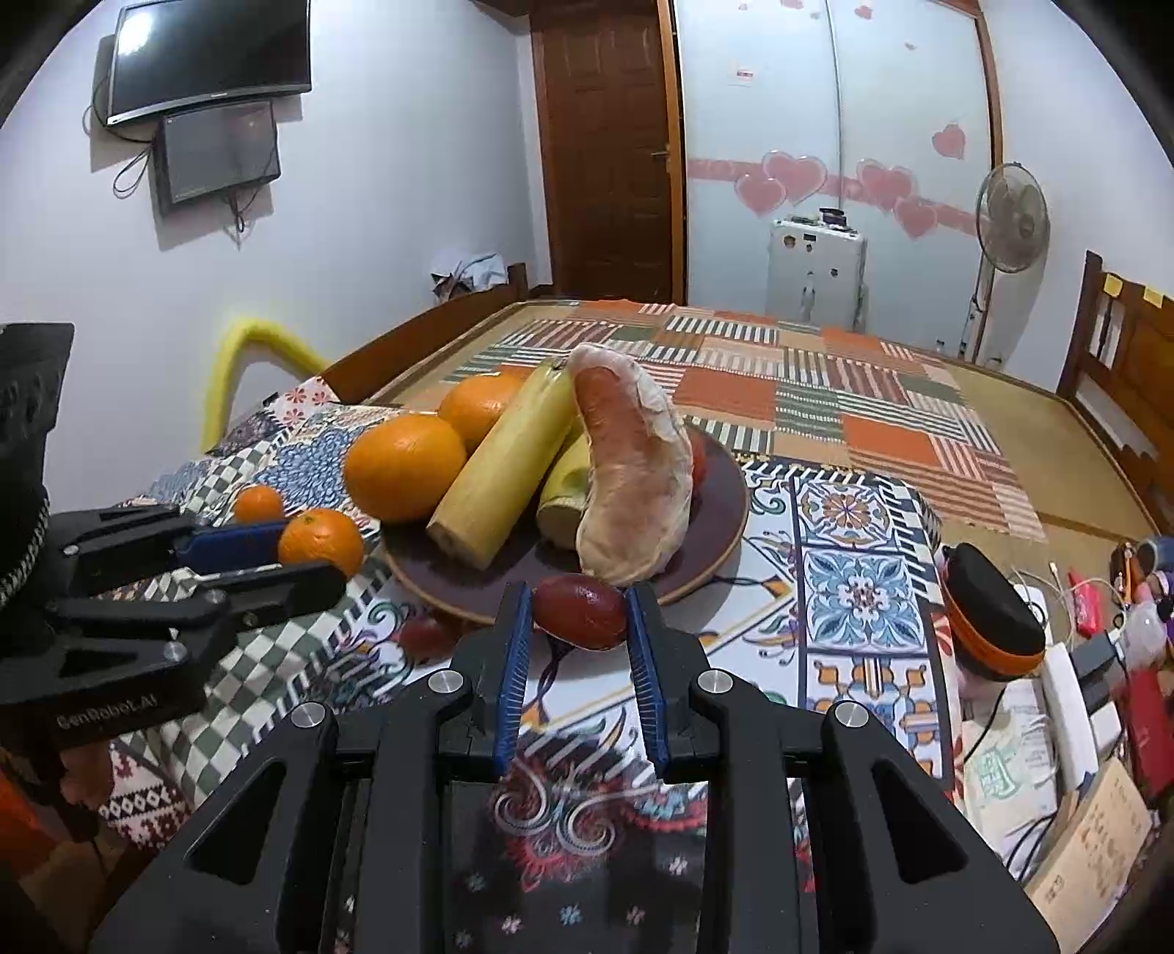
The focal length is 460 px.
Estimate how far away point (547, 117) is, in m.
2.059
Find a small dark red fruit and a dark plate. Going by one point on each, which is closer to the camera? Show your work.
Small dark red fruit: at (577, 607), depth ~ 11.4 cm
Dark plate: at (446, 584), depth ~ 19.4 cm
Comparison: 11.4 < 19.4
Closer to the camera: small dark red fruit
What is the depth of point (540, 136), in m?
2.148
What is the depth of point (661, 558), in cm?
18.5
